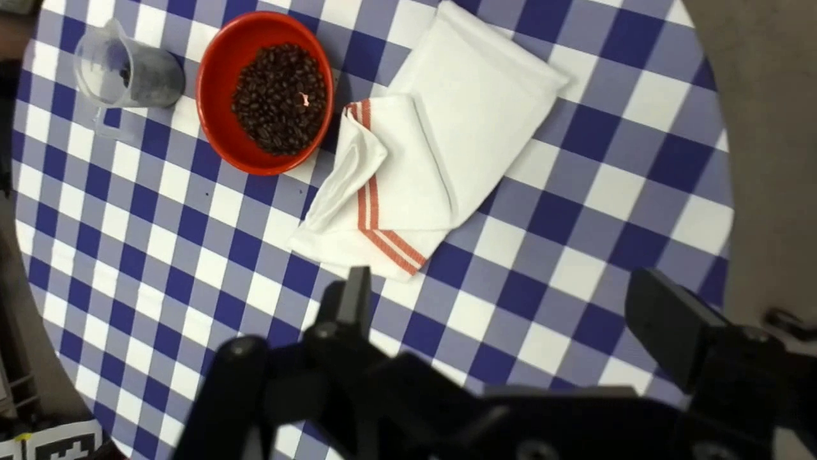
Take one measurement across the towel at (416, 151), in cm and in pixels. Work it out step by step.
True size ≈ 30.6 cm
Opposite edges: (332, 266), (503, 34)
Size in the image = sqrt((503 - 332)^2 + (266 - 34)^2) = 288 px
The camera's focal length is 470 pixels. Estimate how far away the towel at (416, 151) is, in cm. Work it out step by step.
Depth = focal length * true size / size in the image = 470 * 30.6 / 288 = 49.9 cm
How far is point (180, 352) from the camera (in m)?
0.63
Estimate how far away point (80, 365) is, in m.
0.69
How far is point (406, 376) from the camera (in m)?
0.09
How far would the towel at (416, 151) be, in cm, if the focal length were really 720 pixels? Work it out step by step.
Depth = focal length * true size / size in the image = 720 * 30.6 / 288 = 76.5 cm
